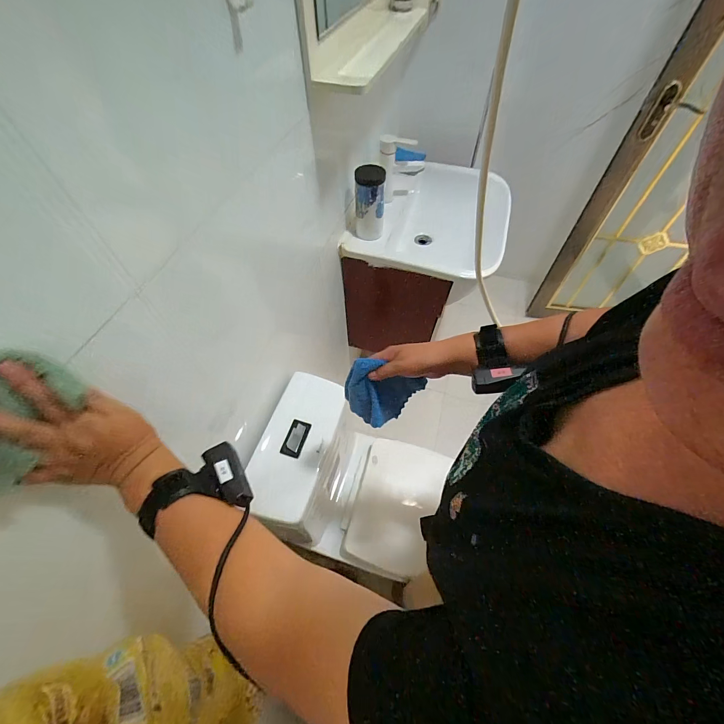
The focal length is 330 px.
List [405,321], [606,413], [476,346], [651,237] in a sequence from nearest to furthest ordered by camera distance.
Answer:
[606,413] < [476,346] < [405,321] < [651,237]

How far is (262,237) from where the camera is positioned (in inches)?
43.81

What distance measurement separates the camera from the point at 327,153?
3.502 feet

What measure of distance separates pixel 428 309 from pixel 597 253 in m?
1.093

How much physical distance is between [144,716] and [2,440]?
0.257 metres

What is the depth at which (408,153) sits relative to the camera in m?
1.157

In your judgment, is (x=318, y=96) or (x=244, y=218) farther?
(x=244, y=218)

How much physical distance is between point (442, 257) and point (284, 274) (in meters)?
0.633

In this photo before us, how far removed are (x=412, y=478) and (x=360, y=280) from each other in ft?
2.155

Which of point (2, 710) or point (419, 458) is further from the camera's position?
point (419, 458)

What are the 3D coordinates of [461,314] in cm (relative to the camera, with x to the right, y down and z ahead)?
(34.8, -16.5, 115.3)

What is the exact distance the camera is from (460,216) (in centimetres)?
126.5

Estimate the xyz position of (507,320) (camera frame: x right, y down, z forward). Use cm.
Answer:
(100.7, -28.7, 229.6)

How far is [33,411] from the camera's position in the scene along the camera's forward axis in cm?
29.0

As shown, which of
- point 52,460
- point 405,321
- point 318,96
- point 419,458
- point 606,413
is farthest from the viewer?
point 405,321

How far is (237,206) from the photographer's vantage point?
102.6 cm

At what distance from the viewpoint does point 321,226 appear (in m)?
1.054

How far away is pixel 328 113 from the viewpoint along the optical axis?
2.792 feet

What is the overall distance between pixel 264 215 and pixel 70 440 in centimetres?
89.7

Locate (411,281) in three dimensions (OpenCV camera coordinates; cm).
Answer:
(15.9, -25.6, 105.9)

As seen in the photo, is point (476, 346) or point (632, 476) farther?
point (476, 346)

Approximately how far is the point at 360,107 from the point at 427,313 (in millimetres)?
614

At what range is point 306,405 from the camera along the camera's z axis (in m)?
0.908
